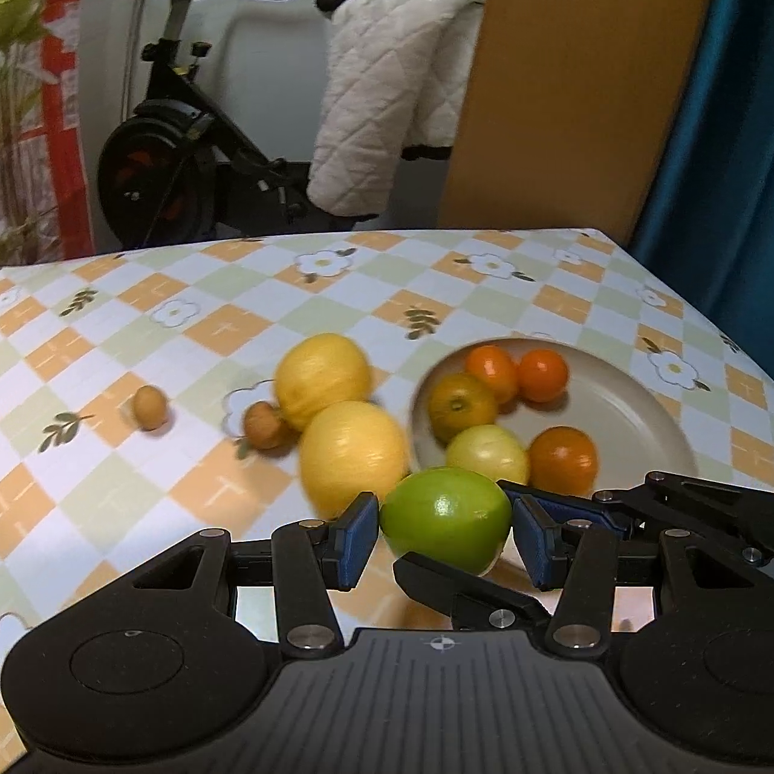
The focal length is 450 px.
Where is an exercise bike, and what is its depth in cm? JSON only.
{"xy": [170, 170], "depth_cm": 91.4}
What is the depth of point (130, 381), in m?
0.270
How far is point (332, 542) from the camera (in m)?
0.106
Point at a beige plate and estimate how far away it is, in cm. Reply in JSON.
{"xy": [624, 406], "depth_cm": 32.3}
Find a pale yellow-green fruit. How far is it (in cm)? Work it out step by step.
Location: (488, 454)
Edge pixels: (453, 439), (529, 464)
Span in pixels = sqrt((529 - 453)^2 + (464 - 439)^2) = 80 px
True span: about 4.2 cm
Distance = focal length * true span / span in pixels = 450 * 4.2 / 80 = 23.6 cm
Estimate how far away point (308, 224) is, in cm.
100.4
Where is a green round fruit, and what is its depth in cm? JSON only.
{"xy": [447, 519], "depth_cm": 13.8}
